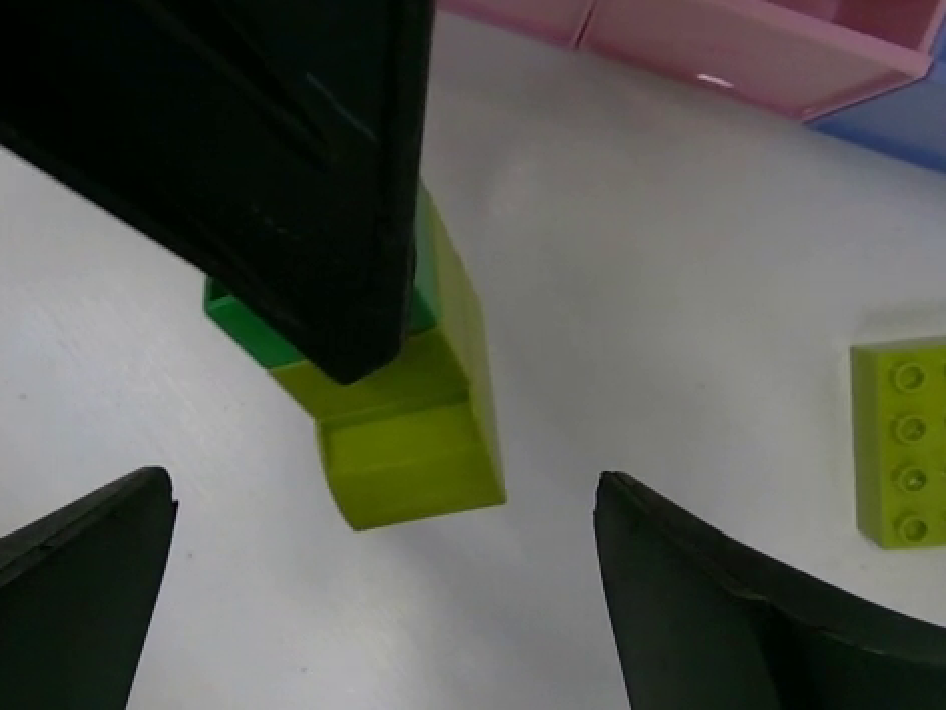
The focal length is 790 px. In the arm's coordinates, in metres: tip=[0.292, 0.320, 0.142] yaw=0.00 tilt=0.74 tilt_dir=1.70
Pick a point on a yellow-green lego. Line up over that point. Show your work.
Yellow-green lego: pixel (920, 404)
Where the gripper would land: (379, 488)
Offset right in the image ≈ 0.149 m
Offset up in the image ≈ 0.003 m
Image right, in the arm's axes = (cos(yaw), sin(yaw)) = (cos(0.00), sin(0.00)) = (1.000, 0.000)
Image up, in the arm's axes = (-sin(yaw), cos(yaw)) = (0.000, 1.000)
Move = offset right * image right + offset up * image up = 0.149 * (1.000, 0.000) + 0.003 * (0.000, 1.000) = (0.149, 0.003) m
Goal = tip + move = (0.292, 0.320) + (0.149, 0.003) = (0.441, 0.323) m
Distance to move = sqrt(0.149^2 + 0.003^2) = 0.149 m
Lined up already (within 0.02 m)? 0.149 >= 0.02, so no
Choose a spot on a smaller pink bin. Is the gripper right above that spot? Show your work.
Smaller pink bin: pixel (796, 33)
Where the gripper would land: (379, 488)
Offset right in the image ≈ 0.086 m
Offset up in the image ≈ 0.094 m
Image right, in the arm's axes = (cos(yaw), sin(yaw)) = (cos(0.00), sin(0.00)) = (1.000, 0.000)
Image up, in the arm's axes = (-sin(yaw), cos(yaw)) = (0.000, 1.000)
Move = offset right * image right + offset up * image up = 0.086 * (1.000, 0.000) + 0.094 * (0.000, 1.000) = (0.086, 0.094) m
Goal = tip + move = (0.292, 0.320) + (0.086, 0.094) = (0.378, 0.414) m
Distance to move = sqrt(0.086^2 + 0.094^2) = 0.127 m
Lined up (within 0.02 m)? 0.127 >= 0.02, so no
